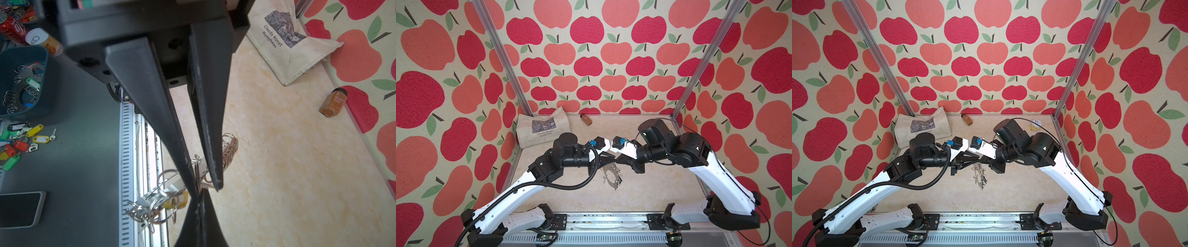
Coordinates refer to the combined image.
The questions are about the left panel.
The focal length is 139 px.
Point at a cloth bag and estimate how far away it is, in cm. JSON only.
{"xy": [284, 49], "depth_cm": 52.4}
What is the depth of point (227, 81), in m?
0.068
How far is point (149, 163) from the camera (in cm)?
44.2
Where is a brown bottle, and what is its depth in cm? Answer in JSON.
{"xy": [333, 102], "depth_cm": 49.0}
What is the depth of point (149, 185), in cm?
42.3
